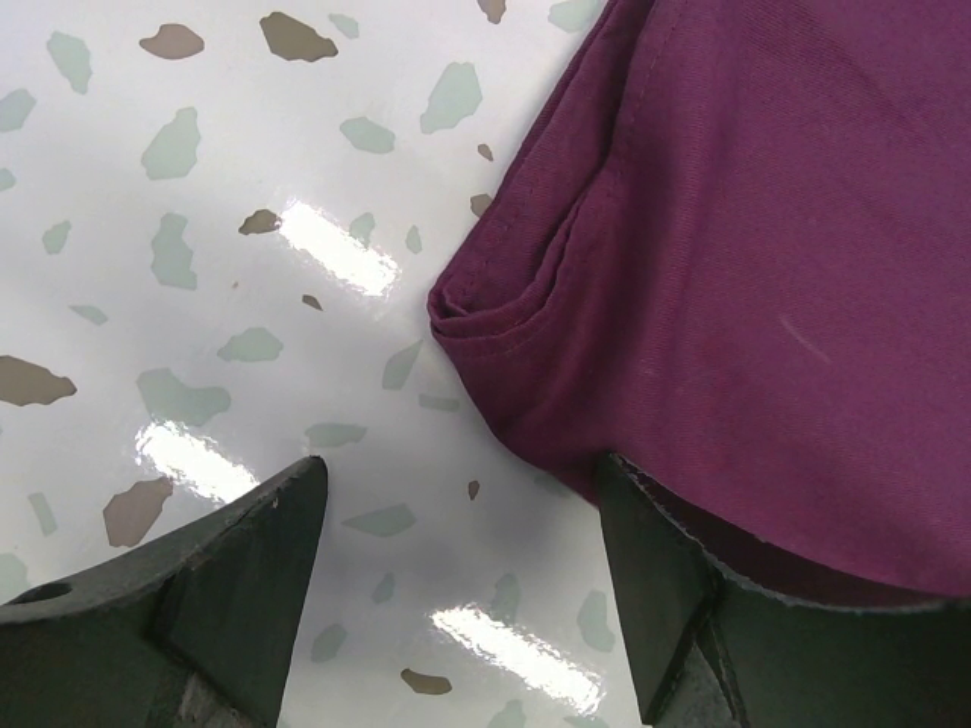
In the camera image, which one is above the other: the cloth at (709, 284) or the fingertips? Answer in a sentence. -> The cloth at (709, 284) appears above the fingertips in the camera image.
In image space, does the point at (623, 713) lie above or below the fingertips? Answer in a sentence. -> The point at (623, 713) appears below the fingertips in the photo.
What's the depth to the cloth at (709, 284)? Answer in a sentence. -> The cloth at (709, 284) sits about 15.6 cm away.
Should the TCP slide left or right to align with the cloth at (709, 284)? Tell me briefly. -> Right for the cloth at (709, 284).
